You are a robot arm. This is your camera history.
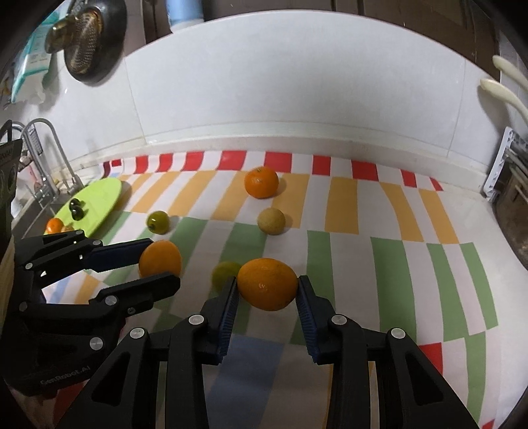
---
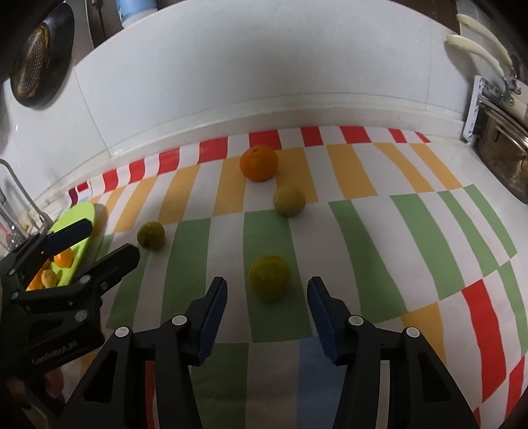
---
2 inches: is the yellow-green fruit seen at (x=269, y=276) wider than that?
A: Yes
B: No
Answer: B
